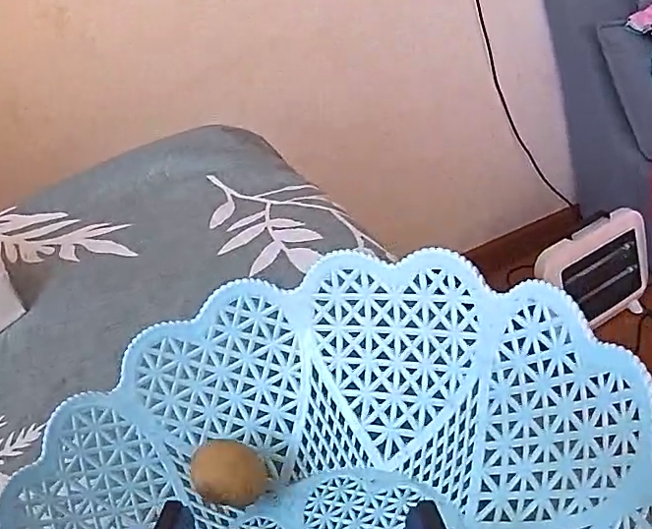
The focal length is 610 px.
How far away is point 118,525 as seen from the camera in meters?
0.200

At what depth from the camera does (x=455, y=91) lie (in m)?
1.372

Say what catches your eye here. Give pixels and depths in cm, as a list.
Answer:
- blue lattice basket (548, 411): 16.6 cm

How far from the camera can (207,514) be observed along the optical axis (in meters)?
0.210

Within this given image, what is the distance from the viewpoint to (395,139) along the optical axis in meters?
1.368

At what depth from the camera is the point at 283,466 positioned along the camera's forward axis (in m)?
0.218

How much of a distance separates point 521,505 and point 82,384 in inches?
9.99

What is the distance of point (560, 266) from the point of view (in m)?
1.177

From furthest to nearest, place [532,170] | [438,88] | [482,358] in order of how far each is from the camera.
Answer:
[532,170] > [438,88] > [482,358]

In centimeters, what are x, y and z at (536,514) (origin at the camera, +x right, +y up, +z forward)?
(6.2, -7.0, 15.7)

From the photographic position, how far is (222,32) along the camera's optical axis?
115.3 centimetres

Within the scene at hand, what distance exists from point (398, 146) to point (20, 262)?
3.345 feet

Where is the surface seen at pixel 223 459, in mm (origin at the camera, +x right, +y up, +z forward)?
(-36, -68, 201)

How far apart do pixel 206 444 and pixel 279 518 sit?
0.038m

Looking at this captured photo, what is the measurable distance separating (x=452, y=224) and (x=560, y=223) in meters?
0.337

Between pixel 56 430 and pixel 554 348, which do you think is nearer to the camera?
pixel 554 348

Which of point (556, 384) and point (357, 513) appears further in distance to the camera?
point (357, 513)

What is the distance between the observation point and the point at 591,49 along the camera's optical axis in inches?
50.40
